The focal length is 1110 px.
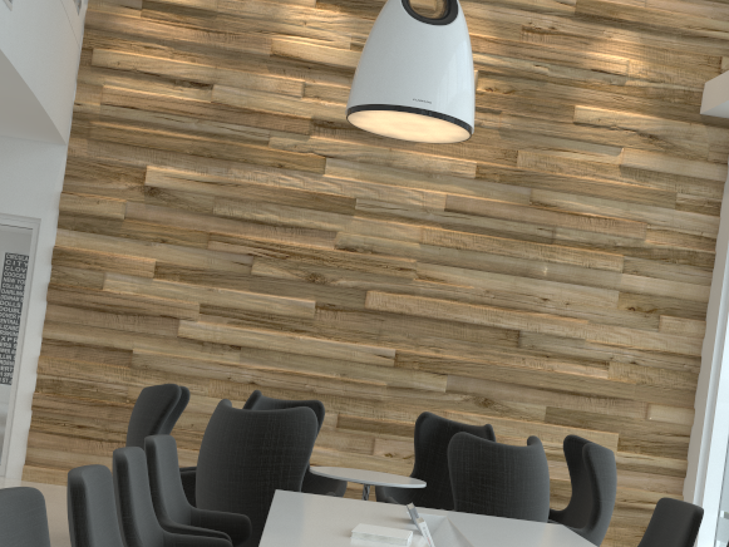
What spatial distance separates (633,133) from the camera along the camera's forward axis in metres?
10.6

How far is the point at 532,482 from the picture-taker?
20.2 ft

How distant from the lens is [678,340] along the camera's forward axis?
10474 millimetres

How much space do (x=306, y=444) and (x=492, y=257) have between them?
4746 mm

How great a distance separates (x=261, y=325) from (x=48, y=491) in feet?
7.83

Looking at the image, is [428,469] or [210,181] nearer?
[428,469]

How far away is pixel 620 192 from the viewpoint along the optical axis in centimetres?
1055

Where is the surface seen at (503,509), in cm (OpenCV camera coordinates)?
(77, 131, 606)

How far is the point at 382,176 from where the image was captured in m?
10.6

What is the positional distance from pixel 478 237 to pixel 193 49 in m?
3.15

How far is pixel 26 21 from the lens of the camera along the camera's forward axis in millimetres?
8003

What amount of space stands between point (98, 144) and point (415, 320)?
3.33 m

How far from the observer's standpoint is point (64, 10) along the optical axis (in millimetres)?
9441

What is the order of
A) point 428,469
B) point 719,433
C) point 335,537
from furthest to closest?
point 719,433
point 428,469
point 335,537

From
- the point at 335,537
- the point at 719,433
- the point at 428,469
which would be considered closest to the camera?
the point at 335,537

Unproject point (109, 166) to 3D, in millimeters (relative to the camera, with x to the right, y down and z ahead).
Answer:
(-2333, -971, 10569)

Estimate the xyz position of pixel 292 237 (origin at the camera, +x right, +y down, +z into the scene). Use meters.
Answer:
(-0.66, -0.32, 10.52)

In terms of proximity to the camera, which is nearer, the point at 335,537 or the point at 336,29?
the point at 335,537

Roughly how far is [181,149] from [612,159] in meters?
4.05

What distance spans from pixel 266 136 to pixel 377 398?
2.64m

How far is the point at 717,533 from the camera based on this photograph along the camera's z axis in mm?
9972

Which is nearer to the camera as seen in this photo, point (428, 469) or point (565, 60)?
point (428, 469)

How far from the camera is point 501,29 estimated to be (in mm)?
10720
